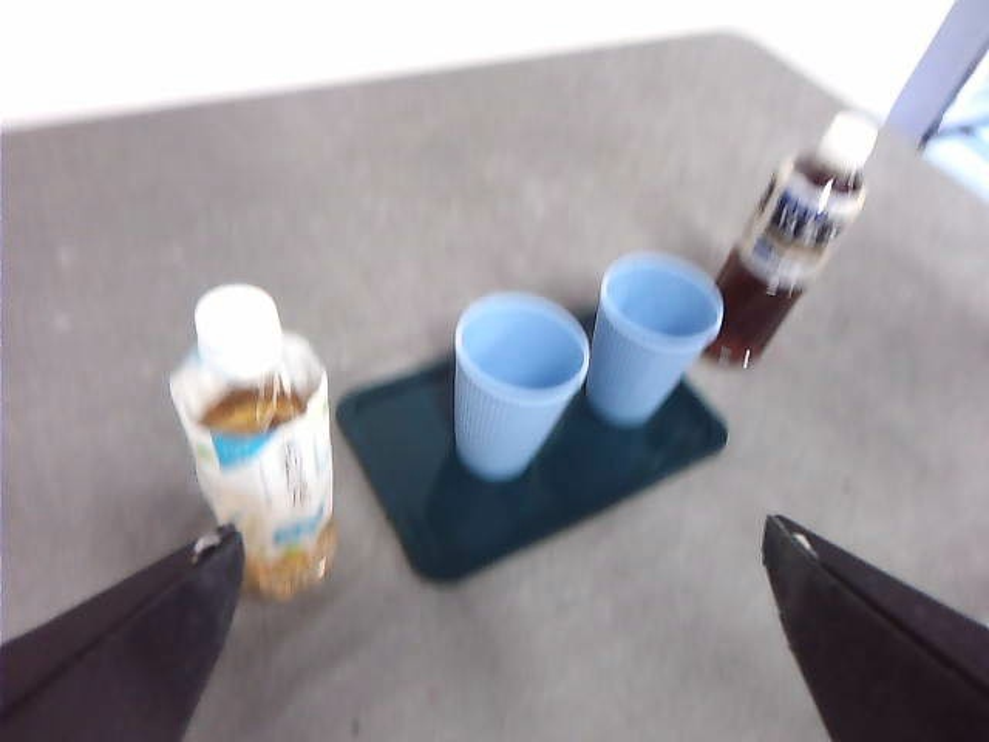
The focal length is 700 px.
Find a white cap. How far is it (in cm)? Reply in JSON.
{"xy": [238, 325], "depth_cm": 27.8}
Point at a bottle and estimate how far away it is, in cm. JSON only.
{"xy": [249, 393], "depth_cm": 29.9}
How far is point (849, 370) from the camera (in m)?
0.625
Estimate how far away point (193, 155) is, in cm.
66.8
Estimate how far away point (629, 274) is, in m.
0.497
